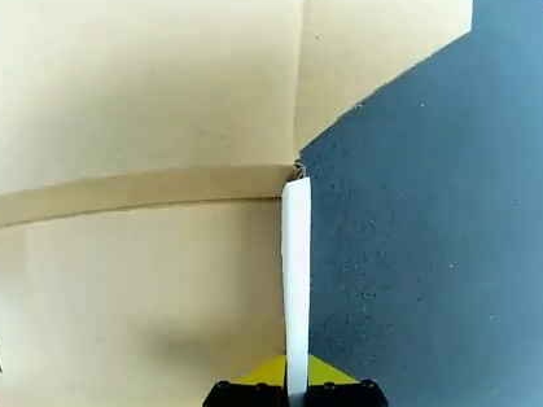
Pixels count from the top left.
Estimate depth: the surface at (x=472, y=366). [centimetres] around 9.8 cm
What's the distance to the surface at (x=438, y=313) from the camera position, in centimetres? around 9.9 cm
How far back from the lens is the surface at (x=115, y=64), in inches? around 3.5 in
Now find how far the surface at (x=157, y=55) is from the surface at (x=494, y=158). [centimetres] around 16.6 cm
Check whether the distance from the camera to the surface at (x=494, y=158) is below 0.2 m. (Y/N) Y
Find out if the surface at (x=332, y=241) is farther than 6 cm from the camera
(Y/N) Y
